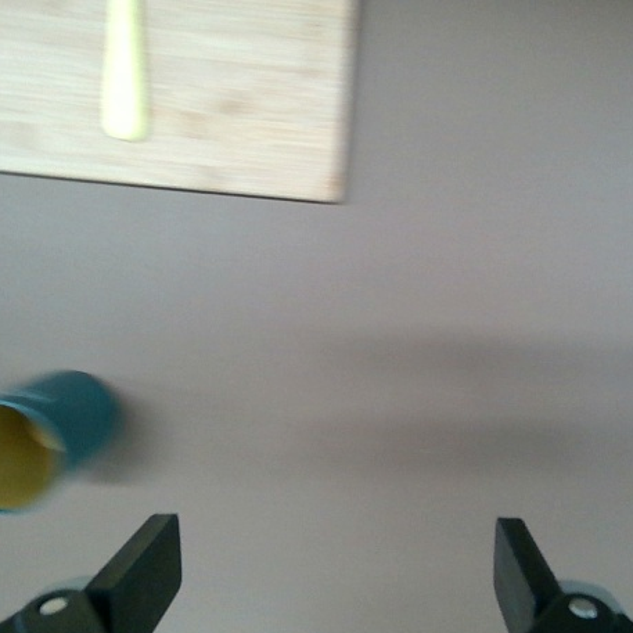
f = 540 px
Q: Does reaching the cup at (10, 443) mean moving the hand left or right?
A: Left, I think.
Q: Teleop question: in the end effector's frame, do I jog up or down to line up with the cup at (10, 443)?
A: Move the gripper down.
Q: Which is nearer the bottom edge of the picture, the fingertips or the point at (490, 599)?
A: The point at (490, 599) is nearer the bottom of the picture than the fingertips.
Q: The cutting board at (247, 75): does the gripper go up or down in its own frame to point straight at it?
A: The gripper should go up.
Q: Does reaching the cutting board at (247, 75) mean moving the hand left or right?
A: Left, I think.
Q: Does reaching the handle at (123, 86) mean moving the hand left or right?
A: Left, I think.
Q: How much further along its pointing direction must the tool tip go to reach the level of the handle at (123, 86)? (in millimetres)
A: It's 250 millimetres.
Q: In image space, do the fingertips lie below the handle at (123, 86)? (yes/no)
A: Yes.
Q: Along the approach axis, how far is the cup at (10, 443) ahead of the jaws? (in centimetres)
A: Estimated 23.5 centimetres.
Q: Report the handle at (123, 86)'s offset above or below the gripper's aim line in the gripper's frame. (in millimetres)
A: Move the gripper 213 millimetres up.
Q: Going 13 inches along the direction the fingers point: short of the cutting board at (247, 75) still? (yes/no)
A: No
